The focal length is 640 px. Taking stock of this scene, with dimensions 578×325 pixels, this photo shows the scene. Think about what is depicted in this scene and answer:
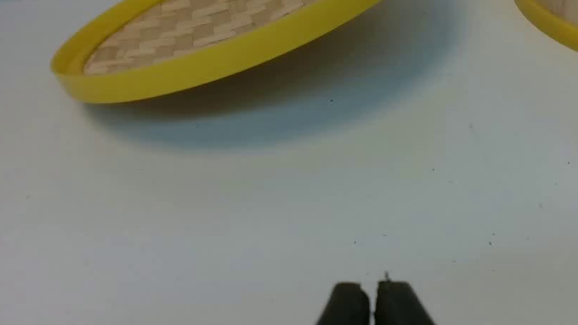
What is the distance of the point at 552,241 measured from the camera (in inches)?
11.13

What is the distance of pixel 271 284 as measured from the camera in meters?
0.294

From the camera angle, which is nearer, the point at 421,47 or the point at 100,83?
the point at 100,83

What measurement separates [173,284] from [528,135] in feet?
0.661

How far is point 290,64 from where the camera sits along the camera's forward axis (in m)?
0.435

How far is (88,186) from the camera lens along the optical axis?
0.371 metres

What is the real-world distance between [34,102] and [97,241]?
0.509ft

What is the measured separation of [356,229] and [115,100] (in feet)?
0.475

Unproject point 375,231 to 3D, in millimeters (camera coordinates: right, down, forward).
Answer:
(42, 33, 308)

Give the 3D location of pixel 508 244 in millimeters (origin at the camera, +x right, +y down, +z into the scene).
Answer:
(101, 38, 287)

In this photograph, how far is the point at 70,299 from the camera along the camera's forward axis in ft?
1.017

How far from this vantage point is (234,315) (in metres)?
0.285

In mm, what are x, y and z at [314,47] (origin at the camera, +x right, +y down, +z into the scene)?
(18, -81, 448)

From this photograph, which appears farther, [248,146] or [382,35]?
[382,35]

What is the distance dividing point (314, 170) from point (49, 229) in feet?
0.461

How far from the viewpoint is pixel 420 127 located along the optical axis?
1.188 feet

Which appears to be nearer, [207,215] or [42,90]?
[207,215]

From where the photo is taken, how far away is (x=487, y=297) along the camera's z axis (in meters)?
0.267

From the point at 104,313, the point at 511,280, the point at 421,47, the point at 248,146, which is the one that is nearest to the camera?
the point at 511,280

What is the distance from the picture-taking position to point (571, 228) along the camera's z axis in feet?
0.942

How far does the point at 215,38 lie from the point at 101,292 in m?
0.194

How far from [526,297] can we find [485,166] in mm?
86

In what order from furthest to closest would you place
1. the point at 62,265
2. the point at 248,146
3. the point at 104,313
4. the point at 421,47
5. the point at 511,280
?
the point at 421,47, the point at 248,146, the point at 62,265, the point at 104,313, the point at 511,280
